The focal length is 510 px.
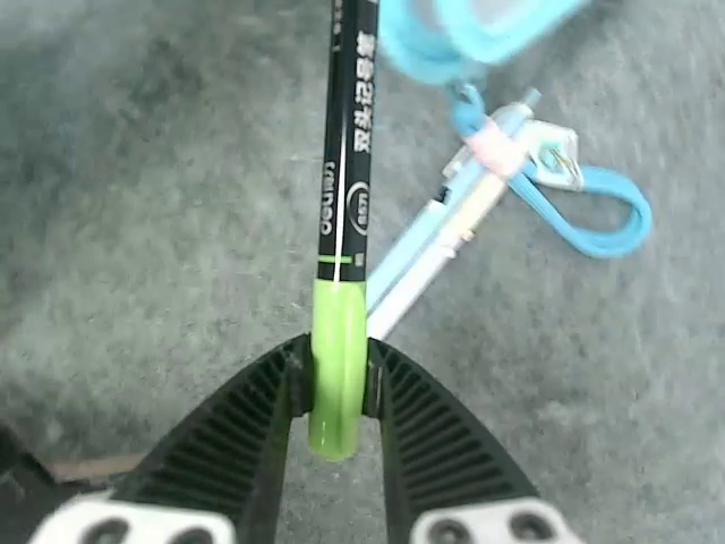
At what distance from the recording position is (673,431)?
0.281 m

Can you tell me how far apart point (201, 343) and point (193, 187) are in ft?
0.227

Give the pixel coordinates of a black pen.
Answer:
(347, 171)

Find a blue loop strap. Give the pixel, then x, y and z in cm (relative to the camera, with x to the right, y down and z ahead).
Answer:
(589,214), at (11.0, -2.9, 26.1)

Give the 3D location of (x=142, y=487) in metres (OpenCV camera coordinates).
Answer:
(-0.035, 0.032, 0.077)

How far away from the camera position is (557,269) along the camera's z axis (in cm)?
26.0

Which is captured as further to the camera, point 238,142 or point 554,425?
point 554,425

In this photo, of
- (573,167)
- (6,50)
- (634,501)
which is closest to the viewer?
(6,50)

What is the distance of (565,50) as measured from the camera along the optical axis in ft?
0.823

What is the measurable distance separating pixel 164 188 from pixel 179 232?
0.064 ft

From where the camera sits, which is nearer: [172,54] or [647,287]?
[172,54]

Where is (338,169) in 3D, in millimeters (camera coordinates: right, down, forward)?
(-9, -24, 121)

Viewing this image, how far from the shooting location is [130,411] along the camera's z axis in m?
0.225

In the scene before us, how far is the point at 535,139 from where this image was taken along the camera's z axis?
0.250m

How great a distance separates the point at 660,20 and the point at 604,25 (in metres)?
0.033

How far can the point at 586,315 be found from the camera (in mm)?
266

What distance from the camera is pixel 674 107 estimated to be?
0.265 m

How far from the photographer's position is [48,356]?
0.217m

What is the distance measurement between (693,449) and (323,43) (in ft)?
0.946
